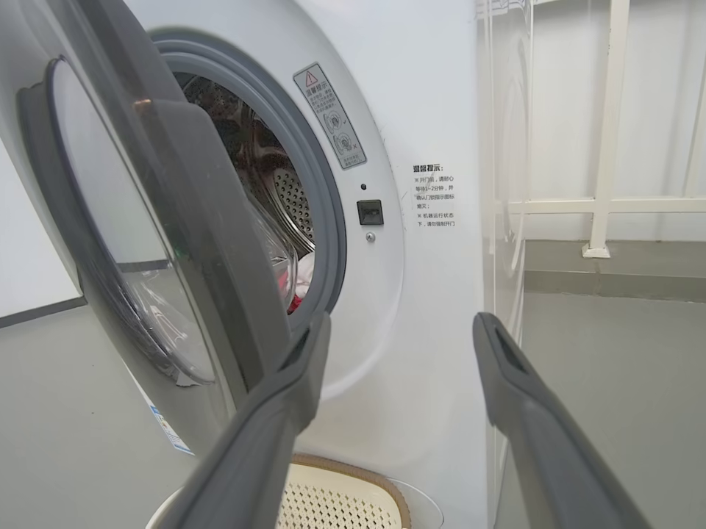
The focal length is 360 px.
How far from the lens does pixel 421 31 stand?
216mm

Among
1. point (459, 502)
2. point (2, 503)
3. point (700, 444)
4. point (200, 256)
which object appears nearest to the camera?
point (200, 256)

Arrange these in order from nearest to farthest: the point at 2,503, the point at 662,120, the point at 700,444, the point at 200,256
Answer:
the point at 200,256
the point at 700,444
the point at 2,503
the point at 662,120

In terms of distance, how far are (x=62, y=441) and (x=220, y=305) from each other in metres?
0.95

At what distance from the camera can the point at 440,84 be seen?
224 millimetres

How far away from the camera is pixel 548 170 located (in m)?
0.97

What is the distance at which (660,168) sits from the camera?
2.794 ft

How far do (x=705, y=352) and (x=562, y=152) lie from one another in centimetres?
59.0

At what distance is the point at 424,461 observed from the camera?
14.88 inches

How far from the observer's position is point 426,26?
0.699 ft

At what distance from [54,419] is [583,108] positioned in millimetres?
1547

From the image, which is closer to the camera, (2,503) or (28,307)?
(2,503)

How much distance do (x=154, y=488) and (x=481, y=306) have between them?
0.68m

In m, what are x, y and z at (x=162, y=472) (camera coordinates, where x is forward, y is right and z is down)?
(0.671, -0.348, 0.381)

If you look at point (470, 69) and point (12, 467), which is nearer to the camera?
point (470, 69)

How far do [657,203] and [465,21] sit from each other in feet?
3.18

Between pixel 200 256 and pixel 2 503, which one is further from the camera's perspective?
pixel 2 503

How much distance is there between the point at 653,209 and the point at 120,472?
1355 millimetres

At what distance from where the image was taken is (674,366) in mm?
636

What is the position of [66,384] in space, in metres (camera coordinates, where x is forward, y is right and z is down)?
(1.045, -0.804, 0.339)

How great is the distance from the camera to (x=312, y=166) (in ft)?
1.01

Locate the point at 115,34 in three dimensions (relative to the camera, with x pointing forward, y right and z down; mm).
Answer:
(139, -91, -88)

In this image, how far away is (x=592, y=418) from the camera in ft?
1.88
